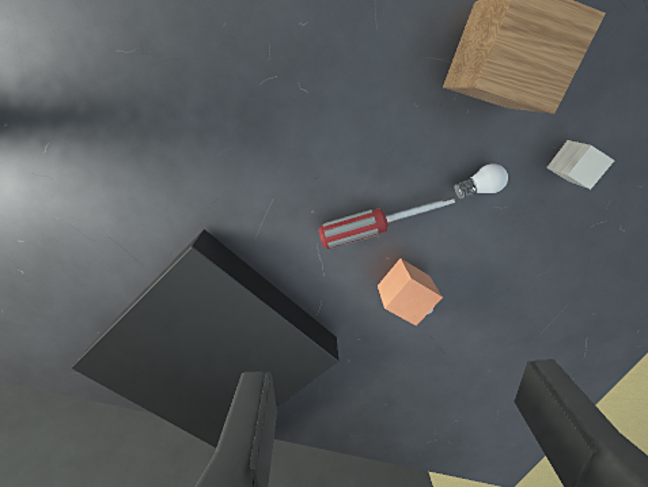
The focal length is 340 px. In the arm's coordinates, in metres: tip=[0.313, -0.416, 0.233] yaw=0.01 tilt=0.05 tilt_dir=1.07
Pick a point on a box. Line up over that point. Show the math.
Box: pixel (207, 340)
Going straight down, the gripper lands at: (345, 205)
Error right in the picture ≈ -0.131 m
Error up in the picture ≈ -0.113 m
Picture right, in the arm's axes = (cos(yaw), sin(yaw)) = (cos(0.01), sin(0.01)) = (1.000, 0.010)
Picture up, in the arm's axes = (-sin(yaw), cos(yaw)) = (-0.010, 1.000)
Move = error right · picture right + error up · picture up = -0.131 · (1.000, 0.010) + (-0.113) · (-0.010, 1.000) = (-0.130, -0.114) m
New position = tip + move = (0.313, -0.416) + (-0.130, -0.114) = (0.183, -0.530) m
Length of the move = √((-0.130)² + (-0.114)²) = 0.173 m
Lined up to begin with (within 0.02 m)? 0.173 ≥ 0.02, so no
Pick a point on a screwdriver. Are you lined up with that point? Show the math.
Screwdriver: pixel (368, 223)
Going straight down, the gripper lands at: (345, 205)
Error right in the picture ≈ 0.018 m
Error up in the picture ≈ -0.009 m
Picture right, in the arm's axes = (cos(yaw), sin(yaw)) = (cos(0.01), sin(0.01)) = (1.000, 0.010)
Picture up, in the arm's axes = (-sin(yaw), cos(yaw)) = (-0.010, 1.000)
Move = error right · picture right + error up · picture up = 0.018 · (1.000, 0.010) + (-0.009) · (-0.010, 1.000) = (0.018, -0.009) m
New position = tip + move = (0.313, -0.416) + (0.018, -0.009) = (0.331, -0.425) m
Length of the move = √(0.018² + (-0.009)²) = 0.02012 m
Lined up (within 0.02 m)? 0.02012 ≥ 0.02, so no
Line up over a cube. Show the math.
Cube: pixel (408, 293)
Going straight down, the gripper lands at: (345, 205)
Error right in the picture ≈ 0.051 m
Error up in the picture ≈ -0.071 m
Picture right, in the arm's axes = (cos(yaw), sin(yaw)) = (cos(0.01), sin(0.01)) = (1.000, 0.010)
Picture up, in the arm's axes = (-sin(yaw), cos(yaw)) = (-0.010, 1.000)
Move = error right · picture right + error up · picture up = 0.051 · (1.000, 0.010) + (-0.071) · (-0.010, 1.000) = (0.052, -0.070) m
New position = tip + move = (0.313, -0.416) + (0.052, -0.070) = (0.365, -0.486) m
Length of the move = √(0.052² + (-0.070)²) = 0.087 m
Lined up to begin with (within 0.02 m)? 0.087 ≥ 0.02, so no
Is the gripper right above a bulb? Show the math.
Bulb: pixel (484, 181)
Going straight down, the gripper lands at: (345, 205)
Error right in the picture ≈ 0.112 m
Error up in the picture ≈ 0.023 m
Picture right, in the arm's axes = (cos(yaw), sin(yaw)) = (cos(0.01), sin(0.01)) = (1.000, 0.010)
Picture up, in the arm's axes = (-sin(yaw), cos(yaw)) = (-0.010, 1.000)
Move = error right · picture right + error up · picture up = 0.112 · (1.000, 0.010) + 0.023 · (-0.010, 1.000) = (0.112, 0.024) m
New position = tip + move = (0.313, -0.416) + (0.112, 0.024) = (0.425, -0.392) m
Length of the move = √(0.112² + 0.024²) = 0.115 m
Lined up (within 0.02 m)? 0.115 ≥ 0.02, so no
